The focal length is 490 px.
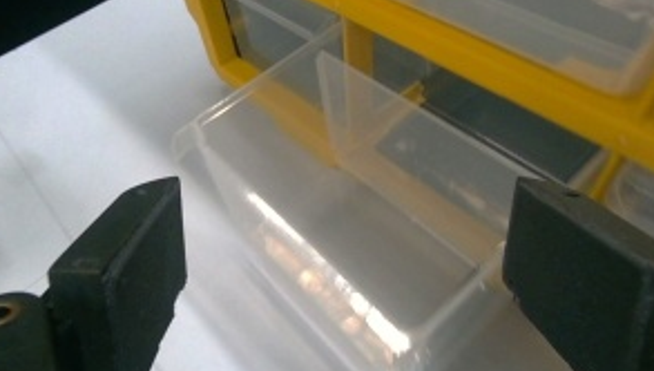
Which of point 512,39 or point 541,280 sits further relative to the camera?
point 512,39

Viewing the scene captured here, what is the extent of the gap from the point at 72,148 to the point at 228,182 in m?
0.205

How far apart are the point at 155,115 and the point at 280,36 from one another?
0.409 ft

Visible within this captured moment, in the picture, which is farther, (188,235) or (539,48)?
(188,235)

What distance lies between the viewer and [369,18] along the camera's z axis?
19.7 cm

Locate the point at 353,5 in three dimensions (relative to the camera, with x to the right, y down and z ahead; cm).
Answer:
(1.1, -7.3, 19.9)

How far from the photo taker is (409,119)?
191 millimetres

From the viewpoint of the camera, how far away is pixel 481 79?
173 millimetres

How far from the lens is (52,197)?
0.305m

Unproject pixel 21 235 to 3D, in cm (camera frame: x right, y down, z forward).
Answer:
(-19.0, 3.1, 28.8)

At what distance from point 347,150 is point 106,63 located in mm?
248

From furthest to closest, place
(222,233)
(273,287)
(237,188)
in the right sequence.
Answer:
(222,233)
(273,287)
(237,188)

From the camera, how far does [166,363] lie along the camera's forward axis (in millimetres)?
235

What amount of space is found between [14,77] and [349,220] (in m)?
0.314

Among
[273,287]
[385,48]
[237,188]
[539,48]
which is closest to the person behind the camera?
[539,48]

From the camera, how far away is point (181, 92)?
357 millimetres

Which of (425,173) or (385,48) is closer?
(425,173)

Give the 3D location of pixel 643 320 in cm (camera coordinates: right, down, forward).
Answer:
(4.5, 1.9, 7.1)

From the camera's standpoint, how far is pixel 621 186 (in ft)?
0.511

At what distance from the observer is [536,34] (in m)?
0.153

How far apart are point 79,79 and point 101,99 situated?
0.038 meters

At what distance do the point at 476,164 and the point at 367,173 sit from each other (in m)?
0.081

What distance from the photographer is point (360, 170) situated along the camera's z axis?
0.839 feet
